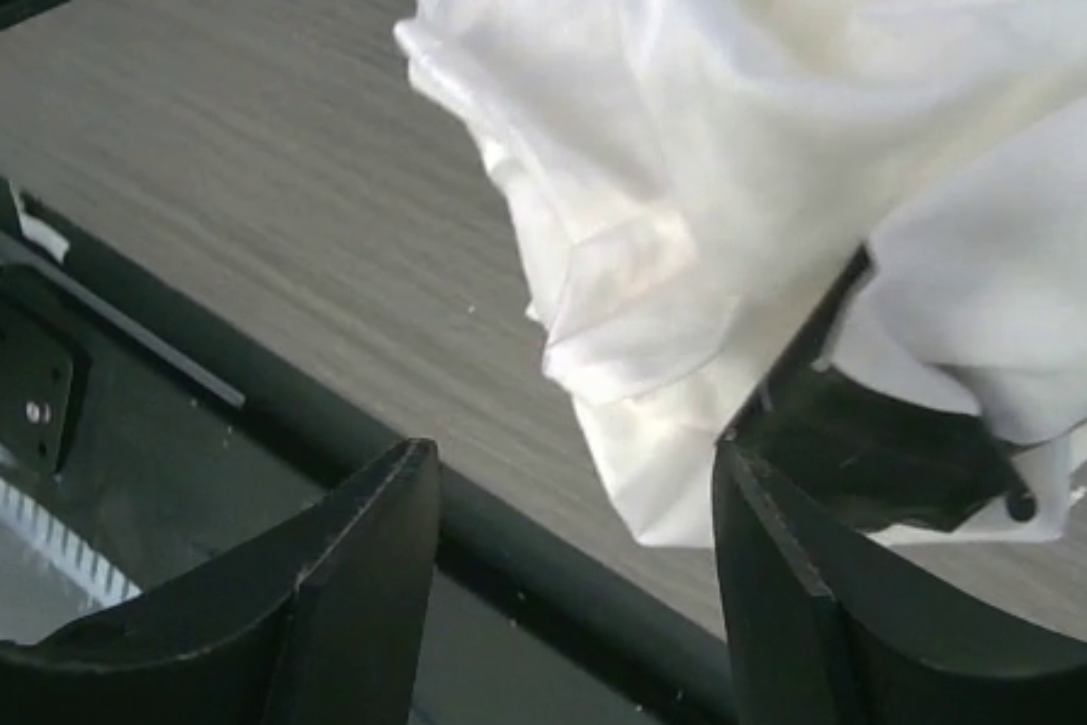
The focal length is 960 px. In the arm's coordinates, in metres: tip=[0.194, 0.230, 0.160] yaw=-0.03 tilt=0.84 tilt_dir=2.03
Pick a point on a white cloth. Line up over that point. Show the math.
White cloth: pixel (1007, 20)
Going straight down, the gripper lands at: (732, 376)
Error right in the picture ≈ 0.055 m
Error up in the picture ≈ 0.071 m
Picture right, in the arm's axes = (cos(yaw), sin(yaw)) = (cos(-0.03), sin(-0.03)) = (1.000, -0.030)
Picture up, in the arm's axes = (-sin(yaw), cos(yaw)) = (0.030, 1.000)
Move = error right * picture right + error up * picture up = 0.055 * (1.000, -0.030) + 0.071 * (0.030, 1.000) = (0.057, 0.069) m
New position = tip + move = (0.194, 0.230) + (0.057, 0.069) = (0.251, 0.299) m
Distance to move = sqrt(0.057^2 + 0.069^2) = 0.089 m
Lined up to begin with (within 0.02 m)? 0.089 >= 0.02, so no
